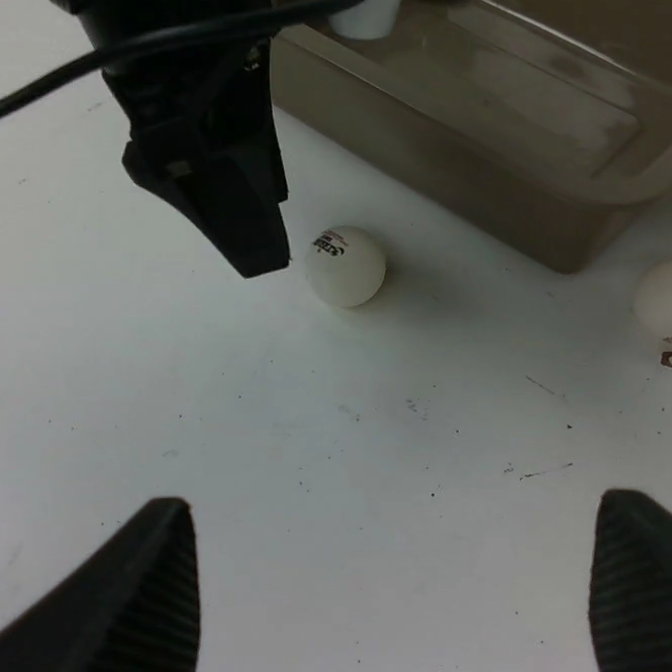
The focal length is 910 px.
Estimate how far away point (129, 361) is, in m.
0.443
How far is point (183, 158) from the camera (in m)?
0.309
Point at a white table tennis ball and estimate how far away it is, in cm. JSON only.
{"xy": [345, 256], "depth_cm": 43.4}
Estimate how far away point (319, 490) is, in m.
0.402
